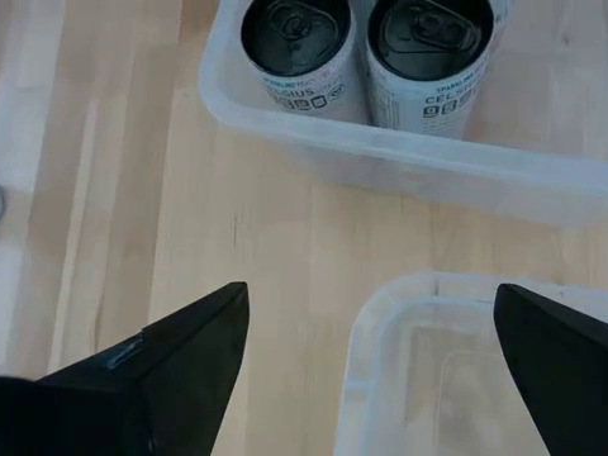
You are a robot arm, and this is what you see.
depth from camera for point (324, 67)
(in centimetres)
19.1 cm
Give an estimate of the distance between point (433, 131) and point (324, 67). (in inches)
2.6 in
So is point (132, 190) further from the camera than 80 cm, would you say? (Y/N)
N
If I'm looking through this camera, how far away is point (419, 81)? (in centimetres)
17.6 cm
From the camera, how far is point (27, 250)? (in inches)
15.8 in
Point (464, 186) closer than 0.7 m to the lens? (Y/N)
Y
